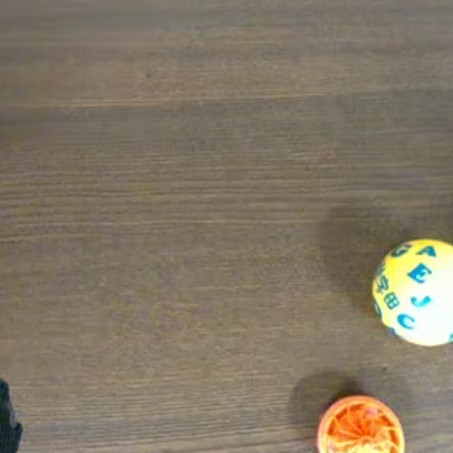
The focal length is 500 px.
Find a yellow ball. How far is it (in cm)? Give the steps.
Location: (427, 287)
Edge pixels: (427, 240), (427, 344)
Size in pixels = 344 - 240 = 104 px
Real size: about 6.3 cm
Depth = focal length * real size / size in pixels = 500 * 6.3 / 104 = 30.3 cm
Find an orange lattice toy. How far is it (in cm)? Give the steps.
Location: (358, 435)
Edge pixels: (318, 442), (403, 442)
Size in pixels = 403 - 318 = 85 px
Real size: about 5.1 cm
Depth = focal length * real size / size in pixels = 500 * 5.1 / 85 = 30.0 cm
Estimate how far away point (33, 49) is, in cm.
41.2
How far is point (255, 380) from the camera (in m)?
0.33
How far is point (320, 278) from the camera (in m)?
0.35
